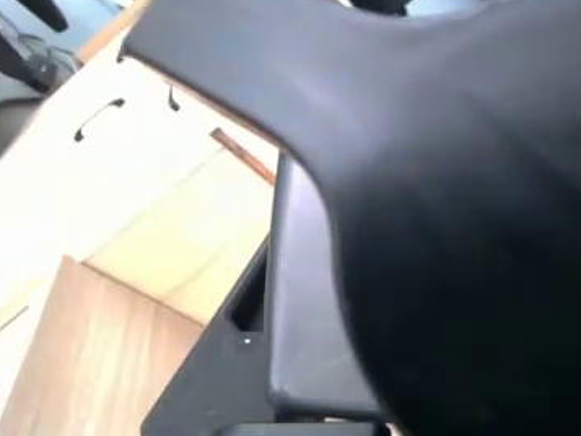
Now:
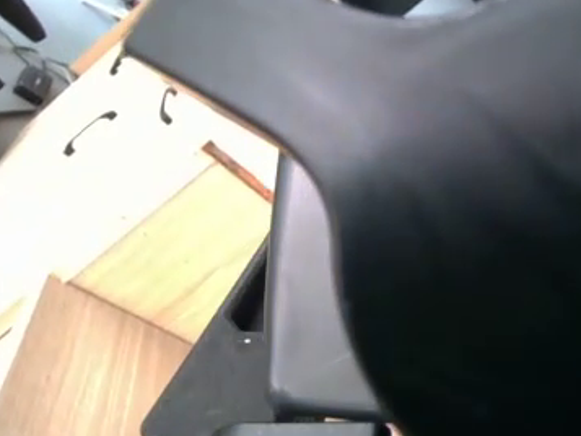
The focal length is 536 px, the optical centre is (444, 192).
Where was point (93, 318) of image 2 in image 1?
[106, 296]
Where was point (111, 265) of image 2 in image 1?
[122, 247]
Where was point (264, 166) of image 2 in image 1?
[270, 154]
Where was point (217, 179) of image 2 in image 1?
[224, 164]
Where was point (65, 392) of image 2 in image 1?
[82, 366]
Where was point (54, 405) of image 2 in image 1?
[72, 378]
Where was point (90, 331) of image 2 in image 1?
[103, 309]
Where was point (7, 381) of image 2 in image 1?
[28, 354]
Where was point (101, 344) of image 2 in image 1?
[114, 321]
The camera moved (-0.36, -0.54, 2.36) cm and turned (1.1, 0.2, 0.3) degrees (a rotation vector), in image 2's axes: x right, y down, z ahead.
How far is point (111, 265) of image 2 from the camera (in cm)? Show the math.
Same point in image 1: (122, 247)
Lens distortion: small
Without the rotation = (122, 247) rotated by (-1.1, -0.2, -0.3) degrees = (119, 259)
Shift in x = 119 − 111 = 8 px, too small to triangulate
Estimated depth ≈ 66.6 cm
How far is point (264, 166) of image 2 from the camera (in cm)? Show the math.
Same point in image 1: (270, 154)
Lens distortion: small
Without the rotation = (270, 154) rotated by (-1.1, -0.2, -0.3) degrees = (268, 165)
Shift in x = 268 − 264 = 4 px, too small to triangulate
Estimated depth ≈ 71.6 cm
